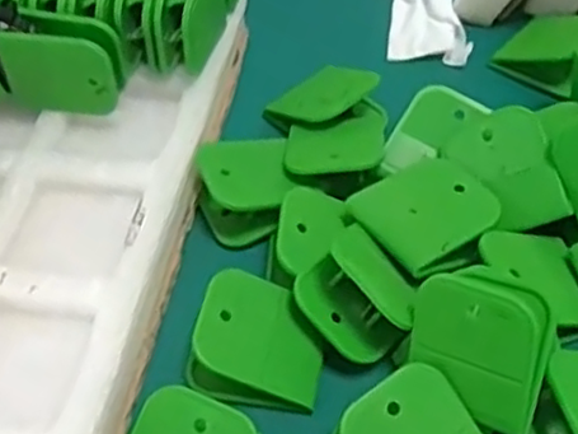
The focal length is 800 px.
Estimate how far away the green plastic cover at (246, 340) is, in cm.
32.8
